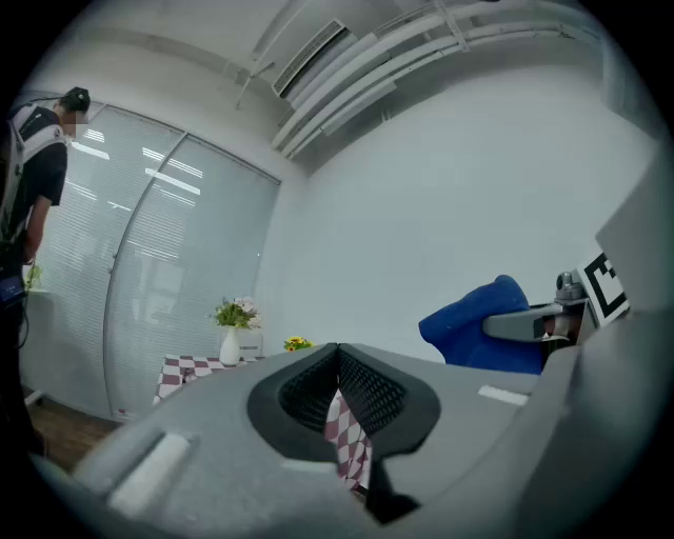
Which is at a greater distance from the camera, the spot at column 450, row 265 or the spot at column 217, row 281?
spot at column 217, row 281
Depth estimate for the spot at column 373, row 243, please. (Unit: cm) Number only.
86.3
Range to the spot at column 216, row 221? (Unit: cm) Number only.
107.4
In the actual world, the spot at column 450, row 265 is how far from the spot at column 373, row 243? (Unit: cm) Number only.
41.4
Now determine: the spot at column 242, row 343 or the spot at column 231, row 306, which is farther from the camera?
spot at column 242, row 343
